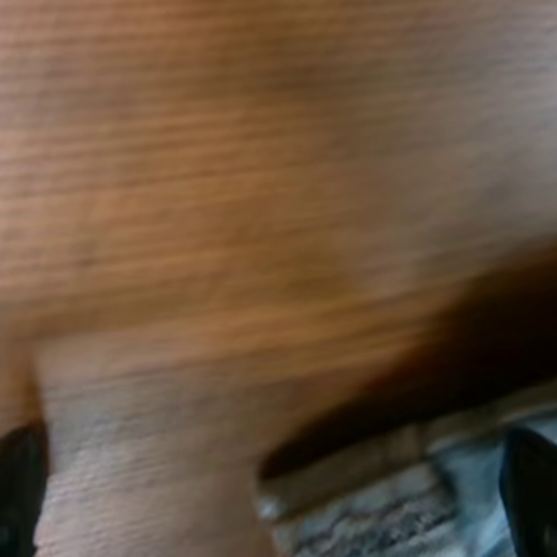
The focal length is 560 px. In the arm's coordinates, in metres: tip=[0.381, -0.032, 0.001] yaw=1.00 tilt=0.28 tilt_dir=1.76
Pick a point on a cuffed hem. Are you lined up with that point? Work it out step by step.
Cuffed hem: at (371, 500)
Going straight down, the gripper lands at: (256, 409)
Gap right in the image: about 0.022 m
Gap up in the image: about -0.018 m
Image right, in the arm's axes = (cos(yaw), sin(yaw)) = (cos(1.00), sin(1.00)) = (0.540, 0.841)
Image up, in the arm's axes = (-sin(yaw), cos(yaw)) = (-0.841, 0.540)
Move = gap right * image right + gap up * image up = 0.022 * (0.540, 0.841) + (-0.018) * (-0.841, 0.540) = (0.027, 0.009) m
New position = tip + move = (0.381, -0.032) + (0.027, 0.009) = (0.408, -0.023) m
Distance to move = sqrt(0.027^2 + 0.009^2) = 0.028 m
Lined up (within 0.02 m)? 0.028 >= 0.02, so no
